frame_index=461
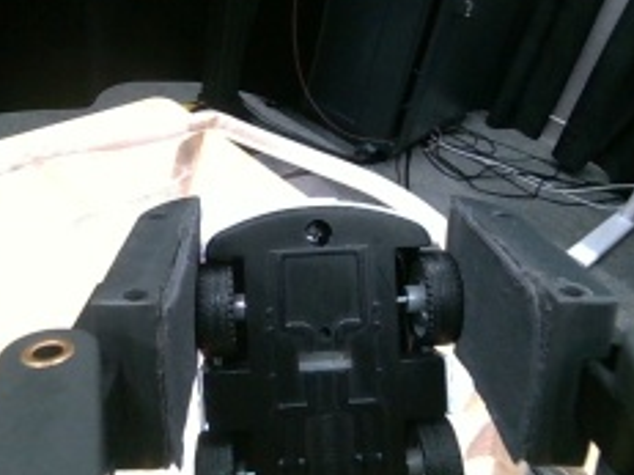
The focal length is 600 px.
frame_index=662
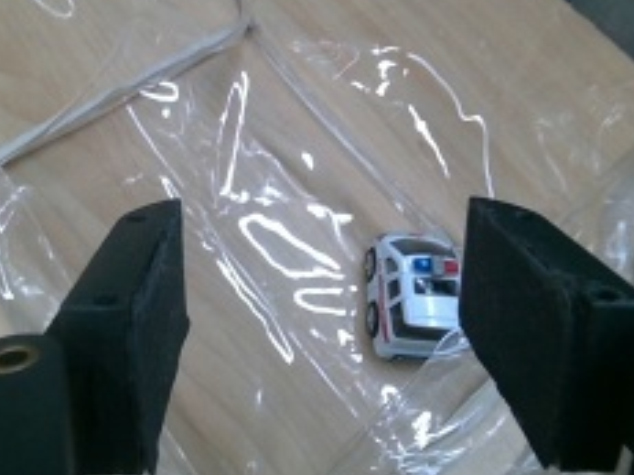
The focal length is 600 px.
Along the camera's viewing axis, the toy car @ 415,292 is 10.4 in out.
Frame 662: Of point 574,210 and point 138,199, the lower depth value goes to point 138,199.
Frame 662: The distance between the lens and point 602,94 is 15.6 in.
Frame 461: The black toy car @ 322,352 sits 3.7 in from the camera.
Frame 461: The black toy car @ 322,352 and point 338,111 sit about 67.6 in from each other.
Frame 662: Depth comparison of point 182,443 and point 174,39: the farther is point 174,39.
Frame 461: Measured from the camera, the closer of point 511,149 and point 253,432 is point 253,432.
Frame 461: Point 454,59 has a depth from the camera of 68.7 in.
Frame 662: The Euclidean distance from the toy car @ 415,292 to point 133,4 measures 9.3 in.
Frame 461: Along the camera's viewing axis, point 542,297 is 2.9 in out.
